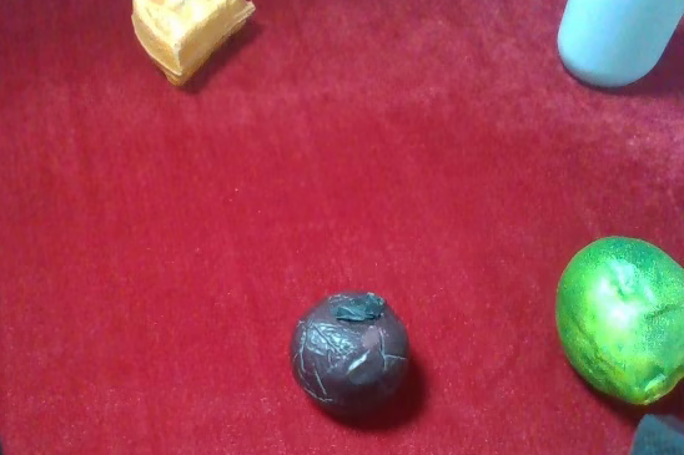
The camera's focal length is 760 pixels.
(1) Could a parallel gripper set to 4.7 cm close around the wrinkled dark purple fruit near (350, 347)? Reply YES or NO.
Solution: NO
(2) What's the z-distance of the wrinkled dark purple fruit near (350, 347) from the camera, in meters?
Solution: Estimated at 0.367 m.
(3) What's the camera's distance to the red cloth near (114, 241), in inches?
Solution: 18.7 in, roughly.
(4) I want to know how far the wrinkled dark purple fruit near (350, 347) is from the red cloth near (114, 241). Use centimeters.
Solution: Straight line: 18.4 cm.
